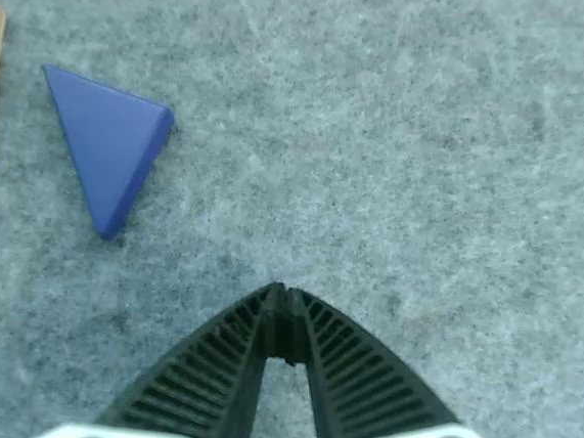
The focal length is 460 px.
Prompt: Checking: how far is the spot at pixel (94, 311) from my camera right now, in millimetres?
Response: 149 mm

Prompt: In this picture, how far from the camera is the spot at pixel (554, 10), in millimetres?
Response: 158 mm

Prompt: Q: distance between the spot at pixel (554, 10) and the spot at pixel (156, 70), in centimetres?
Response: 14.3 cm

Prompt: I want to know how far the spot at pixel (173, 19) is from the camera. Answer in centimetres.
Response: 17.0 cm

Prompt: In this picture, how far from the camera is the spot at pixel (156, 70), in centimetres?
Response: 16.6 cm

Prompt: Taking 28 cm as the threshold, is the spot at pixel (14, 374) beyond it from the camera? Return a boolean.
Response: False

